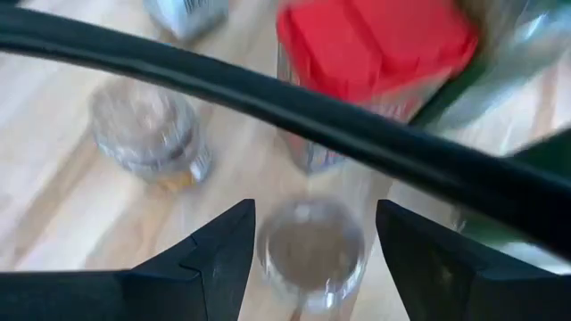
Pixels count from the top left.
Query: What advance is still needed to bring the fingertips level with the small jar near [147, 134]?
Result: Close to 1.0 cm.
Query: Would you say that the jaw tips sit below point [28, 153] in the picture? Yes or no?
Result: Yes.
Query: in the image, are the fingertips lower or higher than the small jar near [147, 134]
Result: In the image, the fingertips appear lower than the small jar near [147, 134].
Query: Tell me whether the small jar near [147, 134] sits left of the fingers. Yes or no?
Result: yes
